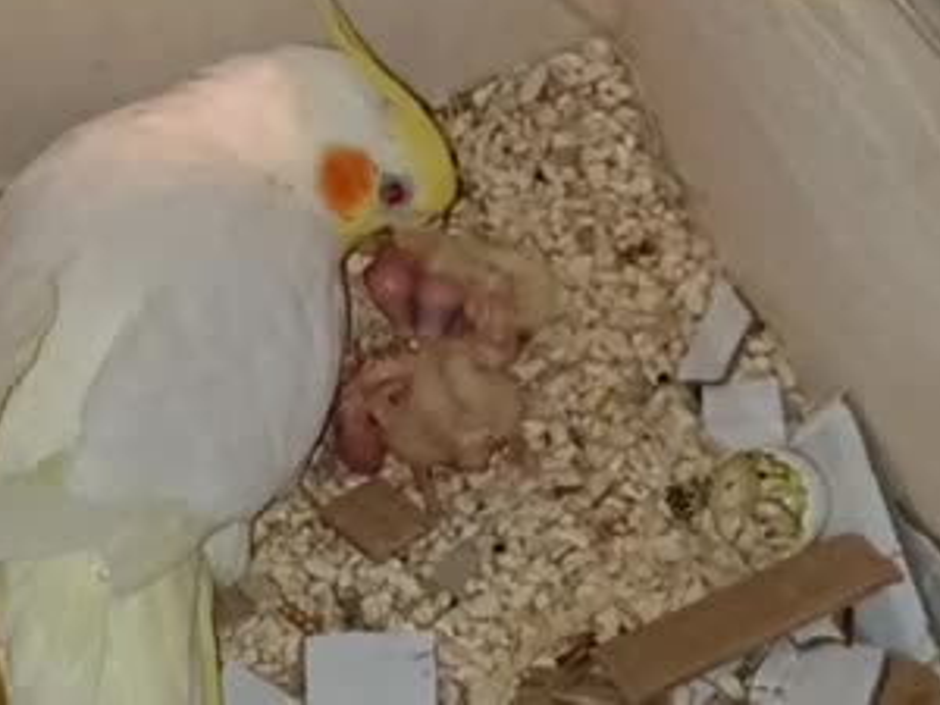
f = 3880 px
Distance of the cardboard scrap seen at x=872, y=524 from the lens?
It's roughly 79.7 cm from the lens.

